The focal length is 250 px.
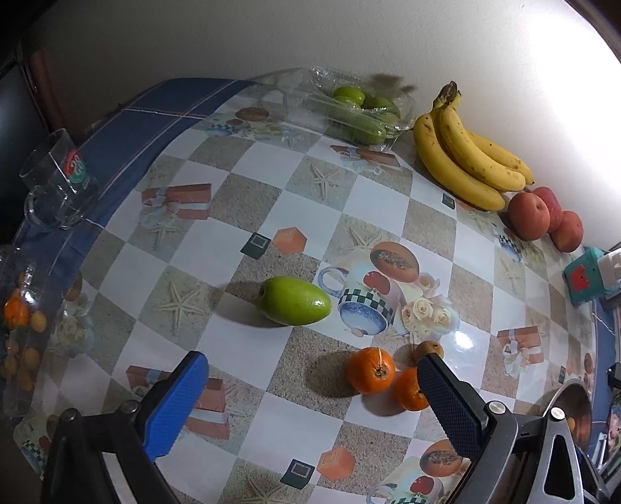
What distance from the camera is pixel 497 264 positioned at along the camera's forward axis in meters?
0.26

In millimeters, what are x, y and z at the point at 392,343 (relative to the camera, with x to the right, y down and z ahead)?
(72, 79, 201)

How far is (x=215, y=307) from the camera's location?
0.20m

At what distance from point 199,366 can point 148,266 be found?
0.538 ft

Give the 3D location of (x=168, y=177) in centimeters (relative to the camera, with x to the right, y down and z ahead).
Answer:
(-17.1, -9.4, 26.2)

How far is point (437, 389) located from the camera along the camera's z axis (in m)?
0.08

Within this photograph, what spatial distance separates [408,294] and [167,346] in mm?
223

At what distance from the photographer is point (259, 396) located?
0.555 feet

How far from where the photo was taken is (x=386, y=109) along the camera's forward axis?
0.31 meters

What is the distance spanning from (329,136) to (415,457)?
0.39 m

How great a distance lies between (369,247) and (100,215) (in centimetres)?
32.3

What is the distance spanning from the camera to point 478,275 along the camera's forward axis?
9.58 inches

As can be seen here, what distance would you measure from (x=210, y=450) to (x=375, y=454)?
136mm

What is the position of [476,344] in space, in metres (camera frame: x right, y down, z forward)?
(0.172, 0.090, 0.205)

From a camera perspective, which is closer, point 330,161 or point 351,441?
point 351,441

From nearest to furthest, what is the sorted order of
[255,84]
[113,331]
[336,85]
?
[113,331] < [336,85] < [255,84]

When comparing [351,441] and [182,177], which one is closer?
[351,441]

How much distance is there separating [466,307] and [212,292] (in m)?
0.25

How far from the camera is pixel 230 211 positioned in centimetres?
24.7

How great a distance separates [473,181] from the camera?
0.28m

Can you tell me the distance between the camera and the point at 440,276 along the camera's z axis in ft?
0.78

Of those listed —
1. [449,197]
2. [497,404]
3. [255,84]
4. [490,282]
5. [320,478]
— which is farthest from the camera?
[255,84]

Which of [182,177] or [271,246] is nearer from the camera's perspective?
[271,246]
